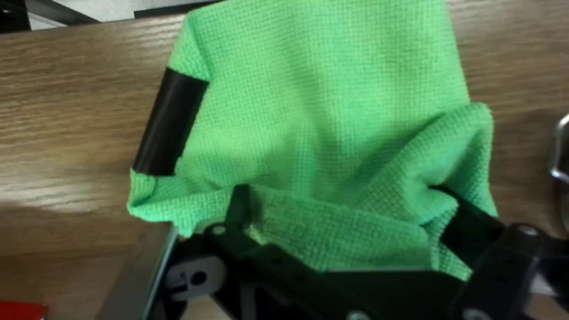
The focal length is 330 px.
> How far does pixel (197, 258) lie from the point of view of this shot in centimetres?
11.0
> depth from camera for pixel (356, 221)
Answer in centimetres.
13.1
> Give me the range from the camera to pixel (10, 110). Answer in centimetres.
15.2
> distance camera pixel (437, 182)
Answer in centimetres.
14.4
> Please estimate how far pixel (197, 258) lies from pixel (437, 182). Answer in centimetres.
10.5
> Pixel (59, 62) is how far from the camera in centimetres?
14.7
